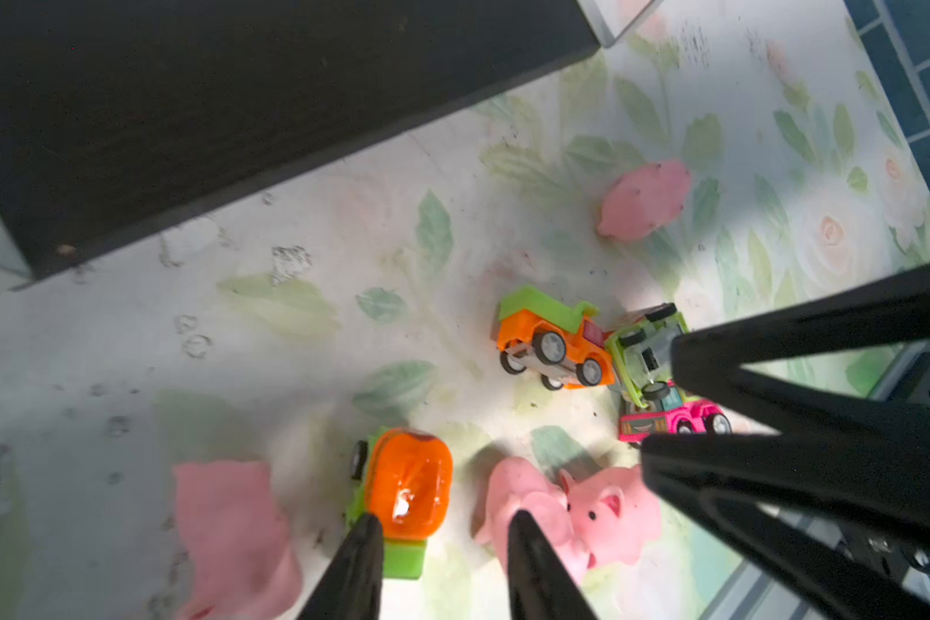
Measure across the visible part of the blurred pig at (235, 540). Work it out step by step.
True size ≈ 3.0 cm
Opposite edges: (182, 542), (291, 538)
Apparent size = sqrt((291 - 182)^2 + (542 - 538)^2) = 109 px
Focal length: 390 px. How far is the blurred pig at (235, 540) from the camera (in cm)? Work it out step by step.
Depth = focal length * true size / apparent size = 390 * 3.0 / 109 = 10.7 cm
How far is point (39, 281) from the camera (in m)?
0.12
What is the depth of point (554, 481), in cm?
17.6
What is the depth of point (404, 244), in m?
0.17
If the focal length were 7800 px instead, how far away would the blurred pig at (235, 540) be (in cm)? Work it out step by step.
Depth = focal length * true size / apparent size = 7800 * 3.0 / 109 = 214.7 cm
